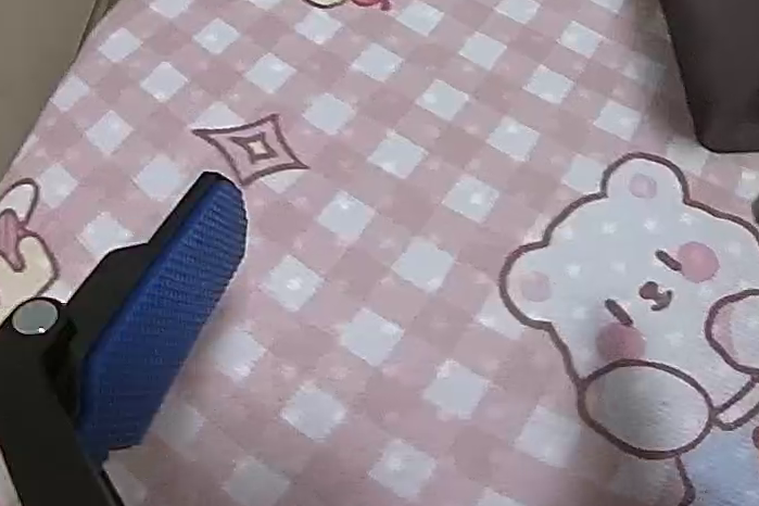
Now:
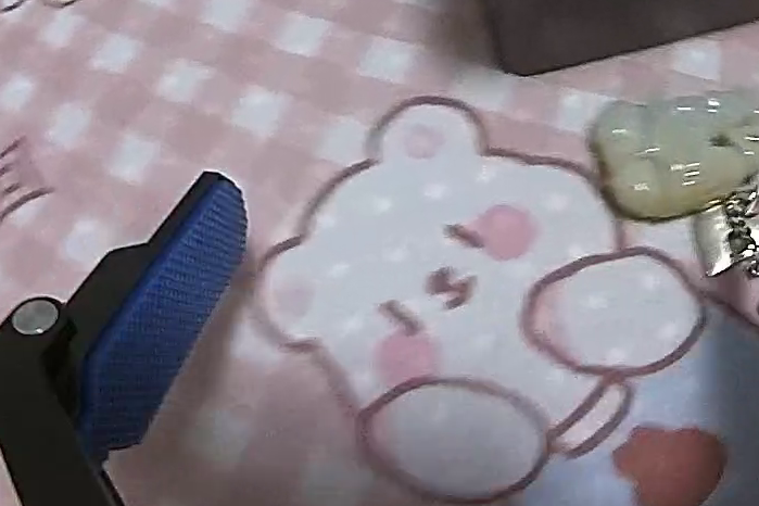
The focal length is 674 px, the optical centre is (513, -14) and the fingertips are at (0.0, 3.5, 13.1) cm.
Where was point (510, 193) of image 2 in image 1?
[703, 235]
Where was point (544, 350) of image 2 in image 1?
[716, 351]
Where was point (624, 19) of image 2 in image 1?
out of view
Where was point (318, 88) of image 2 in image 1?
[562, 130]
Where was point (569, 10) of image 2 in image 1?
out of view
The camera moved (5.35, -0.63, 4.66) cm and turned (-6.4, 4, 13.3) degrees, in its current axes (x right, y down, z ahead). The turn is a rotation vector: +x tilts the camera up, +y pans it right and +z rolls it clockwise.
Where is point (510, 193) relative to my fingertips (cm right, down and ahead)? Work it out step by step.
In image 1: (703, 235)
Lens distortion: too large to triangulate
Depth by eye ≈ 13.7 cm
Right of the camera ≈ -0.1 cm
Down from the camera ≈ 4.4 cm
From the fingertips = (right, down, depth) − fingertips = (-0.1, 4.4, 13.7) − (0.0, 3.5, 13.1) = (-0.1, 0.9, 0.6) cm
Is that point where the fingertips would close? maybe
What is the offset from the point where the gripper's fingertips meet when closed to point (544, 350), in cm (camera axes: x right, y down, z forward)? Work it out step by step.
In image 1: (716, 351)
Lens distortion: too large to triangulate
Depth by eye ≈ 11.4 cm
Right of the camera ≈ 0.6 cm
Down from the camera ≈ 6.9 cm
From the fingertips = (right, down, depth) − fingertips = (0.6, 6.9, 11.4) − (0.0, 3.5, 13.1) = (0.6, 3.4, -1.7) cm
Is that point where the fingertips would close? no
